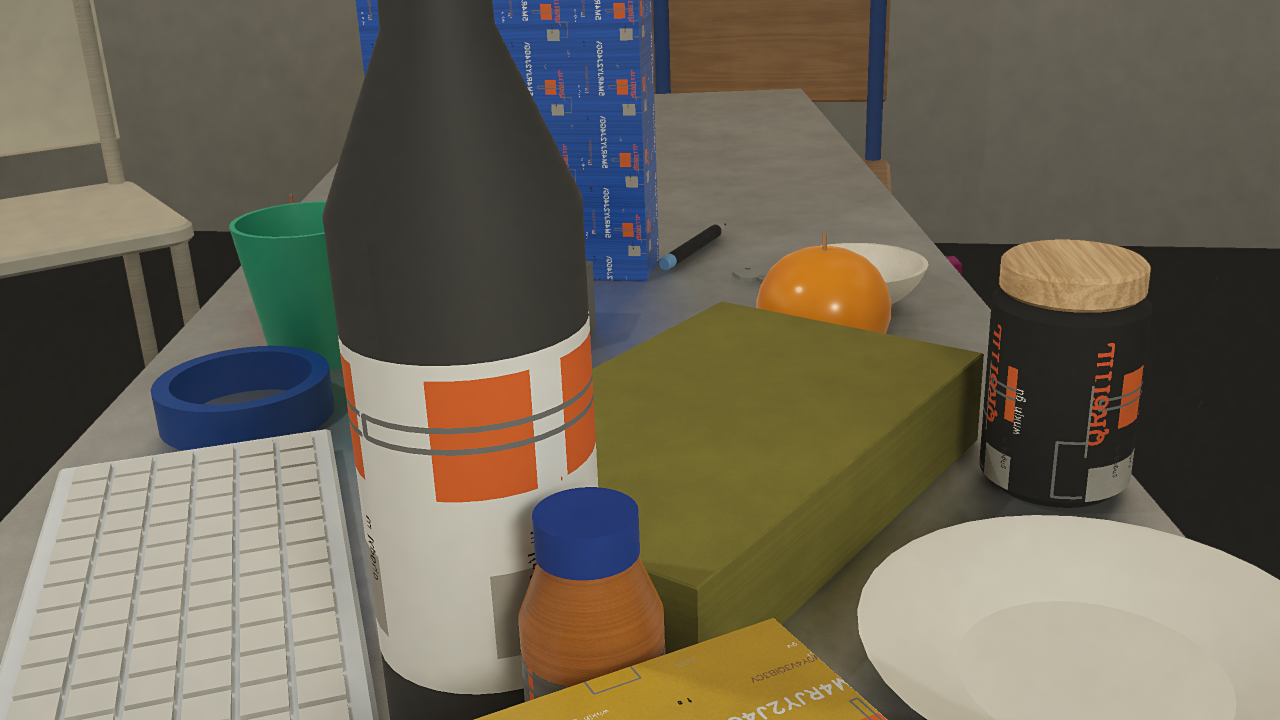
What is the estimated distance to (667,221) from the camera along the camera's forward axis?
40.55 inches

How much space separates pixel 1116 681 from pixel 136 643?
1.164 feet

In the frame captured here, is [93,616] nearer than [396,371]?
No

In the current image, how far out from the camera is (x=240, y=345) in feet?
2.589

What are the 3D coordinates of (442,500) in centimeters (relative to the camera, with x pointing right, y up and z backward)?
(-5.7, -4.1, -35.6)

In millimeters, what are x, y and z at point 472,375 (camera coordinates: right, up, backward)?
(-47, -4, -341)

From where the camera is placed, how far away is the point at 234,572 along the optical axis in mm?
503

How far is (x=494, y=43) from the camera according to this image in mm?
337

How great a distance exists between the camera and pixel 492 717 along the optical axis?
1.035 ft

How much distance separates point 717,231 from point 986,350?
29.3 cm

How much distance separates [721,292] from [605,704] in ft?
1.825

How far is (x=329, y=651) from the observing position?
44.4 cm

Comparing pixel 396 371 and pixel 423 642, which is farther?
pixel 423 642

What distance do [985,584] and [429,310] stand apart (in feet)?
0.870

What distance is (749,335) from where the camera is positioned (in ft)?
2.095

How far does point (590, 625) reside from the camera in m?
0.338

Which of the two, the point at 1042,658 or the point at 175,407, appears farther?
the point at 175,407
